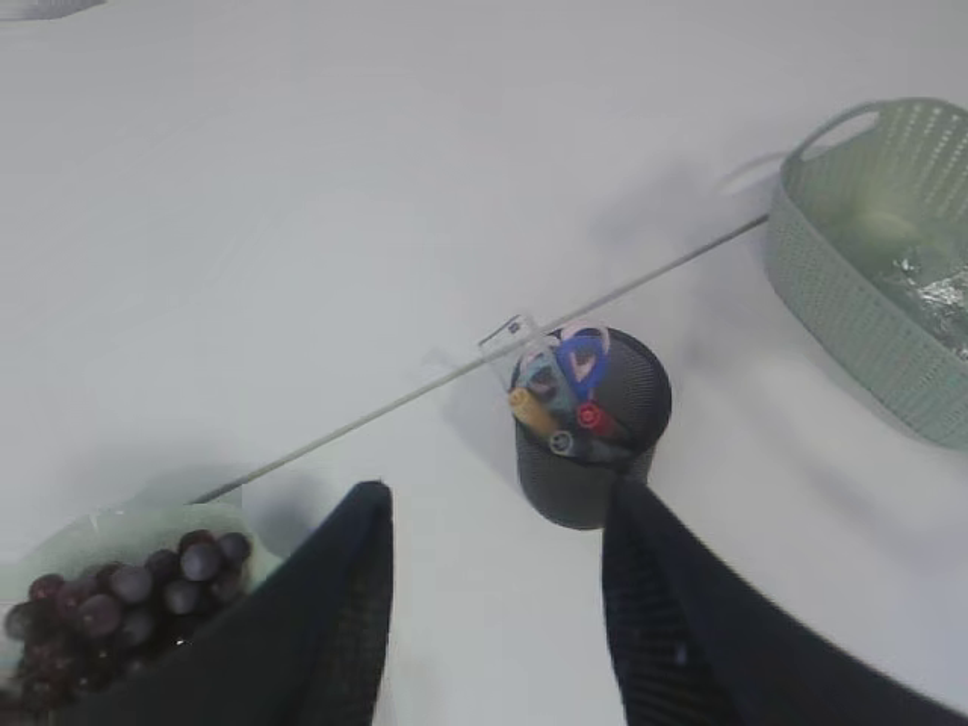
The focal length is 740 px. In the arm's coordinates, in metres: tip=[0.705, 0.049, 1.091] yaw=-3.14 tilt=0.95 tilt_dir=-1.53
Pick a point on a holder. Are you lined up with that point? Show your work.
Holder: pixel (586, 431)
Where the gripper would land if lowered vertically: below the image
Error right in the image ≈ 0.035 m
Error up in the image ≈ 0.125 m
Image right, in the arm's axes = (cos(yaw), sin(yaw)) = (cos(-3.14), sin(-3.14)) = (-1.000, -0.002)
Image up, in the arm's axes = (-sin(yaw), cos(yaw)) = (0.002, -1.000)
Move = error right × image right + error up × image up = 0.035 × (-1.000, -0.002) + 0.125 × (0.002, -1.000) = (-0.035, -0.125) m
New position = tip + move = (0.705, 0.049) + (-0.035, -0.125) = (0.670, -0.076) m
Length of the move = √((-0.035)² + (-0.125)²) = 0.130 m
Lined up (within 0.02 m)? 0.130 ≥ 0.02, so no
